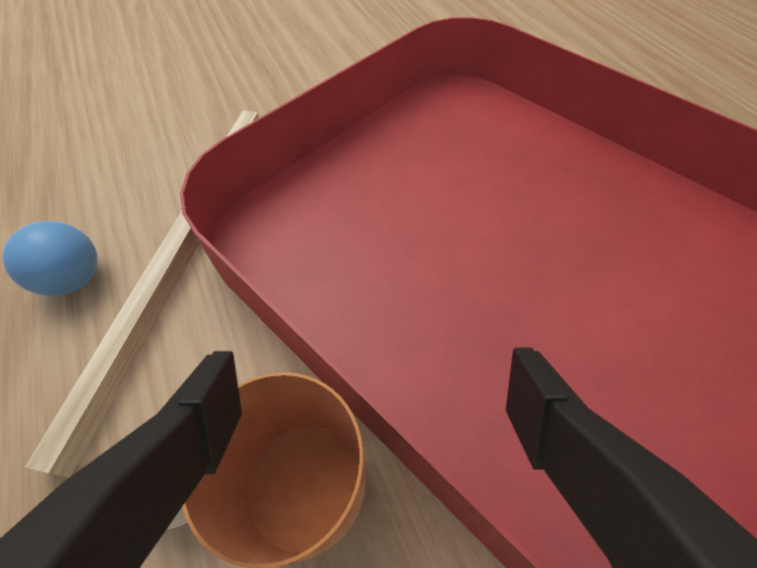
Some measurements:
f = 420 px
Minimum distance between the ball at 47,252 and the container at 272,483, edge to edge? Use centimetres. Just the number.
14.3
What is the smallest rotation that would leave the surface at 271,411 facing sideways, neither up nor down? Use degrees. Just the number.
2
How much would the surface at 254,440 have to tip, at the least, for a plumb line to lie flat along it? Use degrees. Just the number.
3
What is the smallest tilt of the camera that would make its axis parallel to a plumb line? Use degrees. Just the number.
32
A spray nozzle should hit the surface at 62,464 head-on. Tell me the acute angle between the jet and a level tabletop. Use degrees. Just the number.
1
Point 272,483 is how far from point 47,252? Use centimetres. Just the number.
16.9
